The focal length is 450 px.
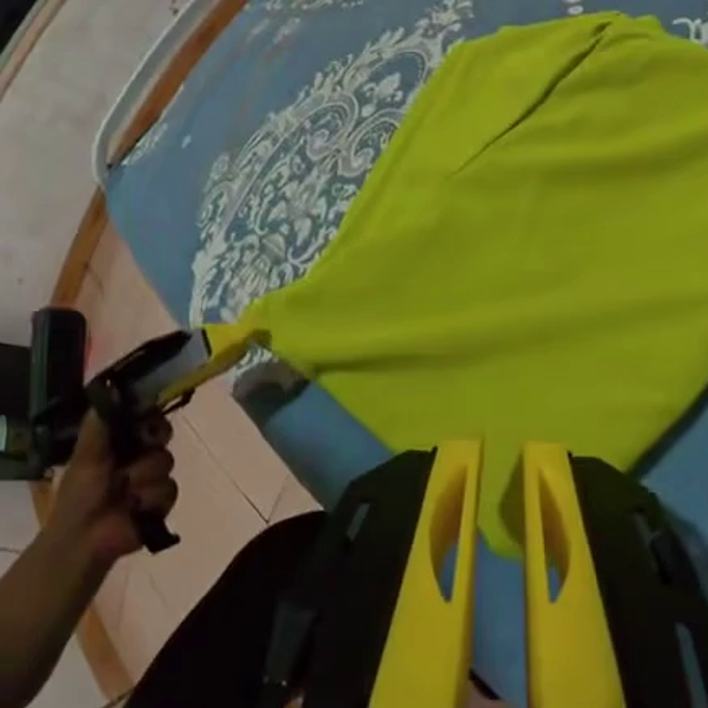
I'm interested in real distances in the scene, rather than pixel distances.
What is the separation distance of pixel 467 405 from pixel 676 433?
0.523 ft

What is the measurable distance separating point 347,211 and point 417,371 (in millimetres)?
244

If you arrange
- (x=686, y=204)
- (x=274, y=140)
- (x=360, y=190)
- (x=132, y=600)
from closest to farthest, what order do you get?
(x=686, y=204)
(x=360, y=190)
(x=274, y=140)
(x=132, y=600)

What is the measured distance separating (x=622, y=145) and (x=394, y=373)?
27.5cm

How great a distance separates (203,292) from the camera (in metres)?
0.677

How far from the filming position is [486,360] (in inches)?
13.37

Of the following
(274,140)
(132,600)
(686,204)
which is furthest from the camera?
(132,600)

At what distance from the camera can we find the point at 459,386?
0.349 metres

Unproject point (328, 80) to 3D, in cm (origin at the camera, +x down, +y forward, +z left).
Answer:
(-41.3, 65.4, 6.3)

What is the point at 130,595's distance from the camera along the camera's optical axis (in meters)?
2.087

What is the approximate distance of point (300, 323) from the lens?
0.455m

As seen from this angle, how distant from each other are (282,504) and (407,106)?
1211mm

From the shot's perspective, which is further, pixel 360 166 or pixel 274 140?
pixel 274 140

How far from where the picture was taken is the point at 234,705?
33.8 centimetres

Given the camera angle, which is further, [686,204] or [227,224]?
[227,224]

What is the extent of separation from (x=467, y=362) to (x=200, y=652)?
14.75 inches

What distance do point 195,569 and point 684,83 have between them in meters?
2.010

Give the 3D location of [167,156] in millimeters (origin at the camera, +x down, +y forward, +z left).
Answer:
(-424, 939, 415)

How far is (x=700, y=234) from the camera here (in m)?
0.267

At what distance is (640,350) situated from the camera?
27.3 centimetres

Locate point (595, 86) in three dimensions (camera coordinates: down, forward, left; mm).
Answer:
(-255, 344, -193)

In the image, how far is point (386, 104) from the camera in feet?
1.809

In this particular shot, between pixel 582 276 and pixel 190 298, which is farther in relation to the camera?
pixel 190 298
